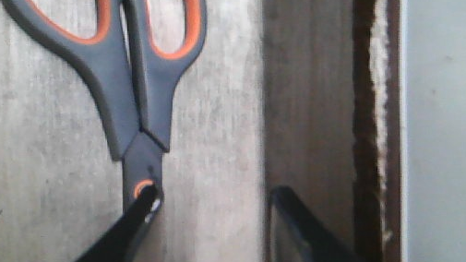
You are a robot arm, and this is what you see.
Please report the distance between the fingertips and the scissors at pixel (x=131, y=84). (in cm) Digits only. 8.2
